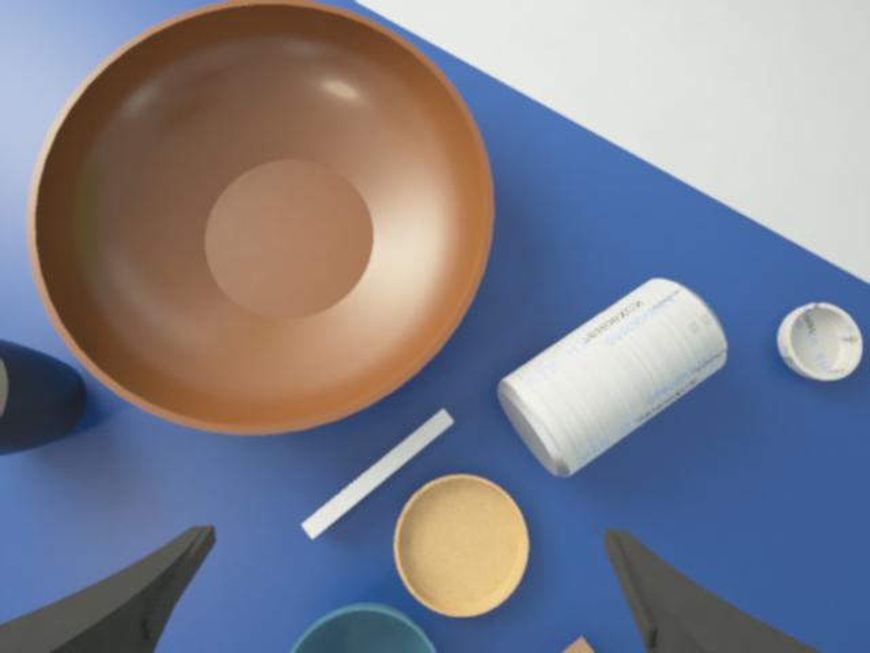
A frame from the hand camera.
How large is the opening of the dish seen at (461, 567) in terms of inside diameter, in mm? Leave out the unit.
76
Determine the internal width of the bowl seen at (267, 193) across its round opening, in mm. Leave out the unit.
249
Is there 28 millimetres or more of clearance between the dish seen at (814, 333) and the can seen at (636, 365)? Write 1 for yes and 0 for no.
1
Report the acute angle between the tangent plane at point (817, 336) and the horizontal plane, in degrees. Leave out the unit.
0
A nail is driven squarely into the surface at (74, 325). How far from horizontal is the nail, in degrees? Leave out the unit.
7
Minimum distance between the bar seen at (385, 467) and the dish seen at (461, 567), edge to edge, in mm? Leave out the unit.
19
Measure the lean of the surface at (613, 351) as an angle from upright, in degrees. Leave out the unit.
67
